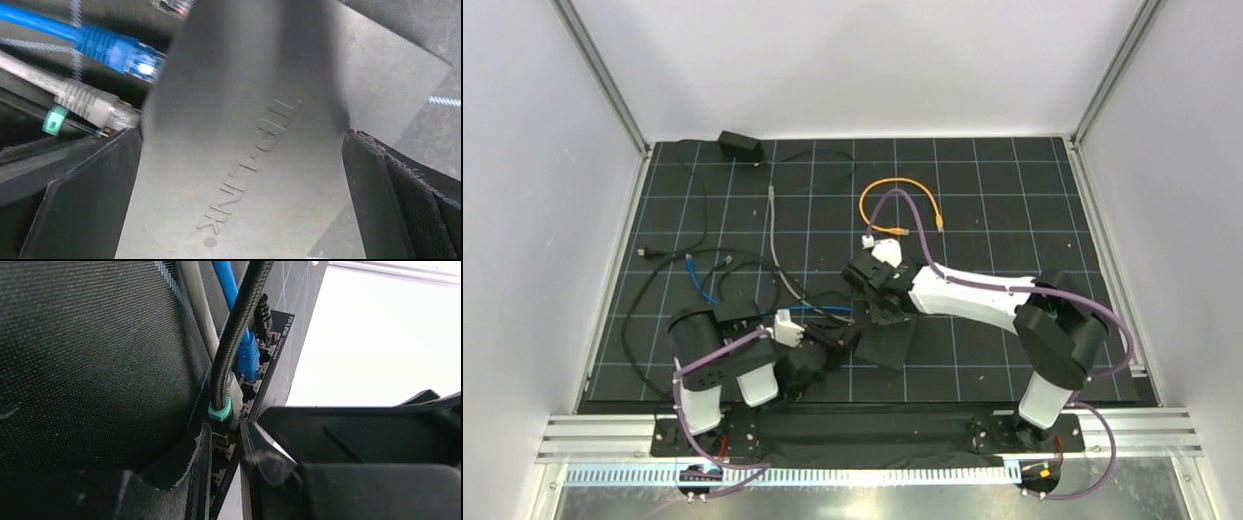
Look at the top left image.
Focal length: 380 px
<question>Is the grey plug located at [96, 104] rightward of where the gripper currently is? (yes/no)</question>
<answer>no</answer>
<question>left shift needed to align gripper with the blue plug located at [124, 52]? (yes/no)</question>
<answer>yes</answer>
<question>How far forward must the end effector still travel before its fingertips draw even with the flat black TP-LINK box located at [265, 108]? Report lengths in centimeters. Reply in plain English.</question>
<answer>Along where the gripper points, the separation between its tips and the flat black TP-LINK box located at [265, 108] is 1 cm.</answer>
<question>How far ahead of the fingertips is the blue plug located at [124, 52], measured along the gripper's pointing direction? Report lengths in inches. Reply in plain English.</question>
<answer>Counting only the direction the gripper points, the blue plug located at [124, 52] is ahead of the jaw tips by 1 in.</answer>
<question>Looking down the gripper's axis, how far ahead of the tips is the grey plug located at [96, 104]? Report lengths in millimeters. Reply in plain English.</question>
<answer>The forward offset of the grey plug located at [96, 104] from the gripper's fingertips along the gripper's axis is 16 mm.</answer>
